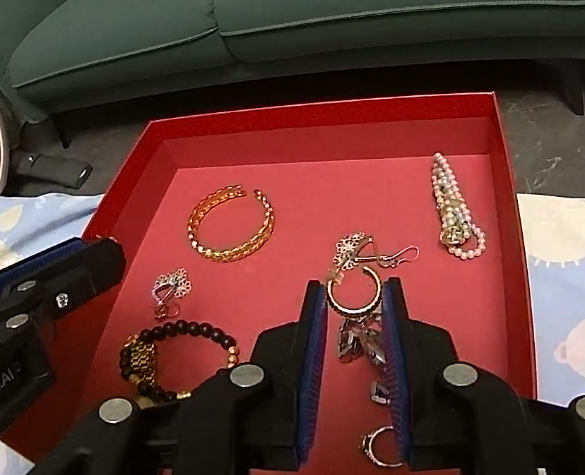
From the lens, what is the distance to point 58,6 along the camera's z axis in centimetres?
103.6

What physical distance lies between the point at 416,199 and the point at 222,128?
0.137 m

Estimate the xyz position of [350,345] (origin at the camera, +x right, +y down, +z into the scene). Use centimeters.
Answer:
(2.6, 5.1, 19.9)

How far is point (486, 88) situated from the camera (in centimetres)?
85.4

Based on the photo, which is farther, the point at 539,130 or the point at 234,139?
the point at 539,130

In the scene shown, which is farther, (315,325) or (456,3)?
(456,3)

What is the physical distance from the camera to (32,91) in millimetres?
960

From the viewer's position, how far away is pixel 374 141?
0.869 feet

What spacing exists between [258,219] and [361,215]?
65 millimetres

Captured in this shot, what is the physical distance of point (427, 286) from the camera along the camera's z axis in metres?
0.213

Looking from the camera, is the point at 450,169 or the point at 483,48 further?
the point at 483,48

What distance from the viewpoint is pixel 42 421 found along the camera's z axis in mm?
199

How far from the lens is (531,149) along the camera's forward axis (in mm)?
719

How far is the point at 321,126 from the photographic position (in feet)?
0.875

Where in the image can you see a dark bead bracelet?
[183,357]

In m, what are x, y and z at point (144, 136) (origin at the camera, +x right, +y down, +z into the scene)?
(-0.106, -0.068, 0.290)

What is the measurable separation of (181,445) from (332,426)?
0.134m
